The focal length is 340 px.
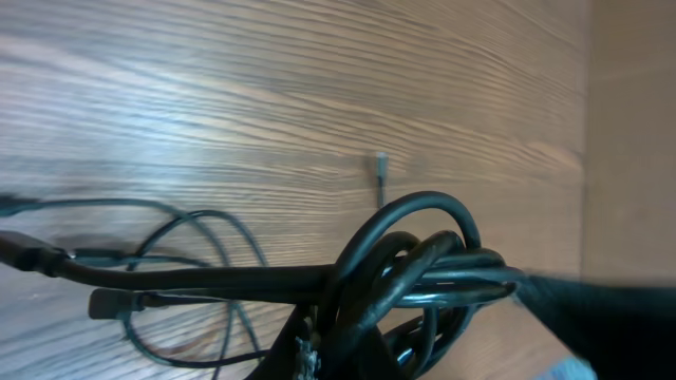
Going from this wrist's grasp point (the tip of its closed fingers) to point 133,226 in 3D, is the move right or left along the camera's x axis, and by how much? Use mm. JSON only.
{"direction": "left", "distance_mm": 149}

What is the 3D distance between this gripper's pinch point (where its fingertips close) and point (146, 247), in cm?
21.3

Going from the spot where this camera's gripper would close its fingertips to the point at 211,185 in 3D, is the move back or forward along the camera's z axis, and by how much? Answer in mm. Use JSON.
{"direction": "forward", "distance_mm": 185}

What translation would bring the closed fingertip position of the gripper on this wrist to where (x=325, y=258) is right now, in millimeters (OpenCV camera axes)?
(-13, 34, 252)

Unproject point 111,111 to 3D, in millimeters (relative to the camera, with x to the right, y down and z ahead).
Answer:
(-160, -56, 239)

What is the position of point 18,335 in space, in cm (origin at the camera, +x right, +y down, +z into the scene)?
(-20.2, 9.1, 21.4)

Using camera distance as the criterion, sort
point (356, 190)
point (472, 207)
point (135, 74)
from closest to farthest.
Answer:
point (135, 74) → point (356, 190) → point (472, 207)

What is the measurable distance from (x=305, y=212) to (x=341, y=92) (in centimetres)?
12.9

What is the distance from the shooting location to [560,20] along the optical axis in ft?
2.11

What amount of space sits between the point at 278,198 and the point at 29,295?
7.18 inches

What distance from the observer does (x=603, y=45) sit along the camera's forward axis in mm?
703

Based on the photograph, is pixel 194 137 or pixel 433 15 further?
pixel 433 15

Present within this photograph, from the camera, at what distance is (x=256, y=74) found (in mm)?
300

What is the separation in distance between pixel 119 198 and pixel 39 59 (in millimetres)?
99

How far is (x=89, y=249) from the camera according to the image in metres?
0.23

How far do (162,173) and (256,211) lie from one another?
8.2 cm

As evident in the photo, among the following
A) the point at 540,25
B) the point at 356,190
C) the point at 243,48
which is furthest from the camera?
the point at 540,25

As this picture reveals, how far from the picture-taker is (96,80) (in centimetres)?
23.3

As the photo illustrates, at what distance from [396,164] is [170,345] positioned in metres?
0.28

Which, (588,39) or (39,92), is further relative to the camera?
(588,39)

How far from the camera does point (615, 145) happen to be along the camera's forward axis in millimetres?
684

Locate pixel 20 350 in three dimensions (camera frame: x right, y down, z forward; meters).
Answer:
(-0.201, 0.101, 0.215)

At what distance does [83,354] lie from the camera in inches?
9.19

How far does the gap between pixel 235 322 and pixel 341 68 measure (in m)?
0.26

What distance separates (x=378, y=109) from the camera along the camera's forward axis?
1.257ft

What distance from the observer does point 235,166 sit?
0.29 meters
